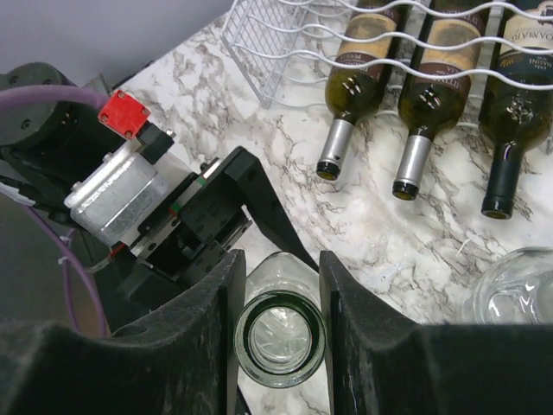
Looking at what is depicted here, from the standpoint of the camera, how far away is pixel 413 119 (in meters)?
0.415

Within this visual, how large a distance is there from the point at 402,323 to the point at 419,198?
1.288 feet

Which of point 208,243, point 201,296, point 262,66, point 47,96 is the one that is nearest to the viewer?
point 201,296

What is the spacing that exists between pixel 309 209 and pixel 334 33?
26.1 cm

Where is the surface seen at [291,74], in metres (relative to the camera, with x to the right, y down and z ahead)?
(0.023, -0.198, 0.559)

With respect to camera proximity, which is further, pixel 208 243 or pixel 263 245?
pixel 263 245

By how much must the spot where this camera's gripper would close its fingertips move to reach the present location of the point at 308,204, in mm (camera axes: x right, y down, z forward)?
(38, -24, 332)

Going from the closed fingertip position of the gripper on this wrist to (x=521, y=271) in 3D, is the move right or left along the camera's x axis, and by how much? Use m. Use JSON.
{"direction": "right", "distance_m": 0.176}

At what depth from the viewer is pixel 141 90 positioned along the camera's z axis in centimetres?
64.8

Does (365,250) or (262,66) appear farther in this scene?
(262,66)

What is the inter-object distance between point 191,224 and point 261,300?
130 mm

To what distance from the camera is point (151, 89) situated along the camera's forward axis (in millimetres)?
641

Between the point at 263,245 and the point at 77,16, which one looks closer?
the point at 263,245

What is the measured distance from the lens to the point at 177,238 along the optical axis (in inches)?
9.89

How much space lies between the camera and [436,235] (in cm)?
41.9

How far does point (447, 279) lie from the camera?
0.400 m

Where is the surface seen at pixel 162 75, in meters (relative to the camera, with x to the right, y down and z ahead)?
(-0.191, -0.222, 0.644)

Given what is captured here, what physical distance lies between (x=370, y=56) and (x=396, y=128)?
0.098 m

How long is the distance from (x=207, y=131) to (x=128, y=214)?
15.86 inches

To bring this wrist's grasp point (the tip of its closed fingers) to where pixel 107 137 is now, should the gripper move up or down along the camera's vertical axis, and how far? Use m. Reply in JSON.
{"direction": "up", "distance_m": 0.064}

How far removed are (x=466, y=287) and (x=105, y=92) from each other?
2.136 ft

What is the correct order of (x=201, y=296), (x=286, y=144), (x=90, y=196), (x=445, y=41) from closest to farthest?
1. (x=201, y=296)
2. (x=90, y=196)
3. (x=445, y=41)
4. (x=286, y=144)

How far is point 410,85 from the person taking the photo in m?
0.415

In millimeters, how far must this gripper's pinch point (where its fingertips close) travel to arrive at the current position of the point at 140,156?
87

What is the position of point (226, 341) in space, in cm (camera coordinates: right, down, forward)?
(-1.4, 3.9, 10.8)

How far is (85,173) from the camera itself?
0.248m

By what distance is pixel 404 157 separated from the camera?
40.8 cm
